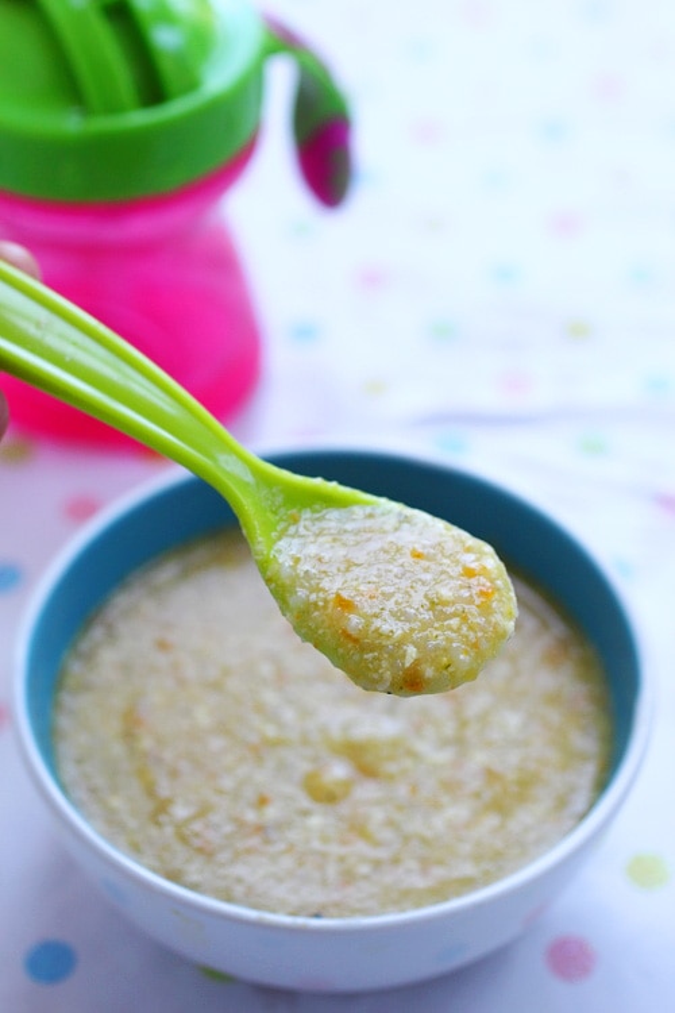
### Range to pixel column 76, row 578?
Somewhere near 41.0 cm.

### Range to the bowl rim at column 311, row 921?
Somewhere near 33.9 cm.

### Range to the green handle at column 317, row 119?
Somewhere near 49.3 cm.

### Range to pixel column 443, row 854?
Somewhere near 37.7 cm.

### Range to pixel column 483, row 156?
Somewhere near 57.6 cm.

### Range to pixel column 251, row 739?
Somewhere near 39.8 cm.

